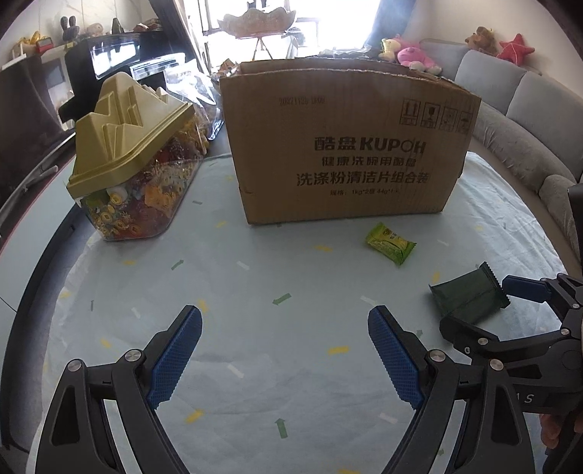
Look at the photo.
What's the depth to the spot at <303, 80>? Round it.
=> The camera is 14 cm from the spot at <303, 80>.
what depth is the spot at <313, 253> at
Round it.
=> About 21 cm from the camera.
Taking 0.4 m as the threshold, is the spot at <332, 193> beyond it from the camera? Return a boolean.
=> False
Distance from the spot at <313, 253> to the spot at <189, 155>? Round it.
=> About 24 cm, straight-line.
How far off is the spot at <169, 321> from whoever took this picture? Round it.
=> Approximately 17 cm.
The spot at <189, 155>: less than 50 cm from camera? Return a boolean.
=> True
